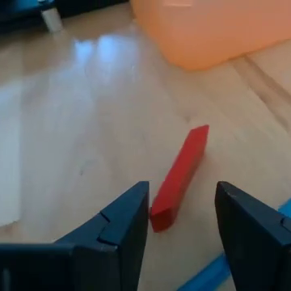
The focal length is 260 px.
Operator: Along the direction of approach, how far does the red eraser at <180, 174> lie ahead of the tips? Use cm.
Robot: 1.1
